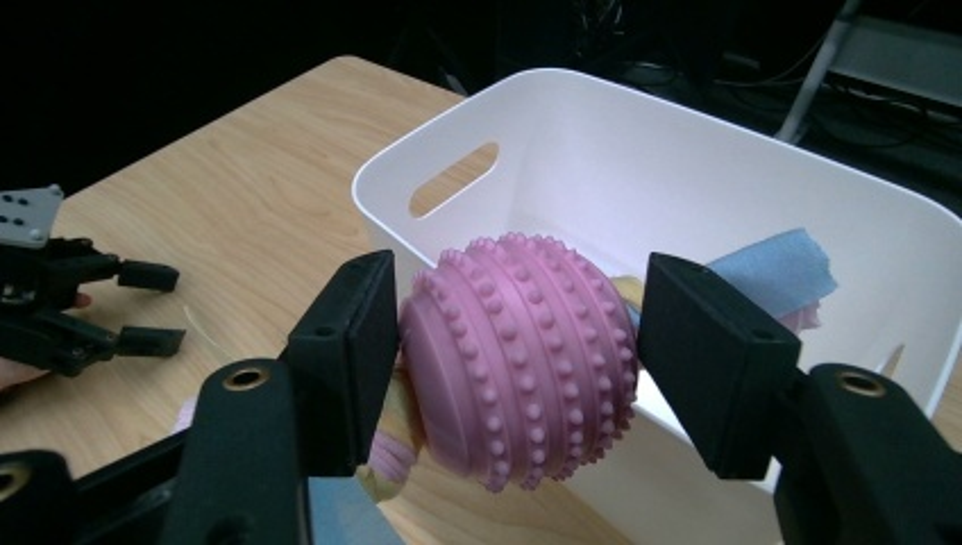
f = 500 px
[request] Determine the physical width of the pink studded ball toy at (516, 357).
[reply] roughly 4.7 cm
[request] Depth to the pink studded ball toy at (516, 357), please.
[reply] roughly 9.0 cm
